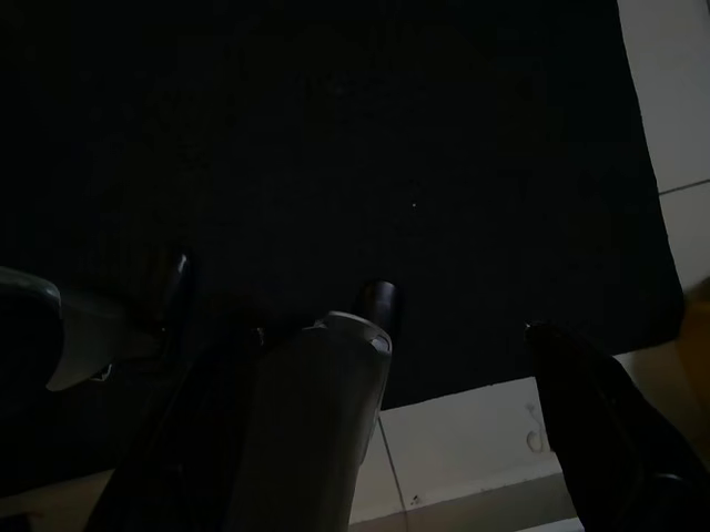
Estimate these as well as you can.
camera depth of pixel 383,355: 0.316 m
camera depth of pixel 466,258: 0.620 m
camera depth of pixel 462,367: 0.631 m
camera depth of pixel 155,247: 0.637 m
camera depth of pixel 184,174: 0.634 m
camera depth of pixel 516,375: 0.629 m
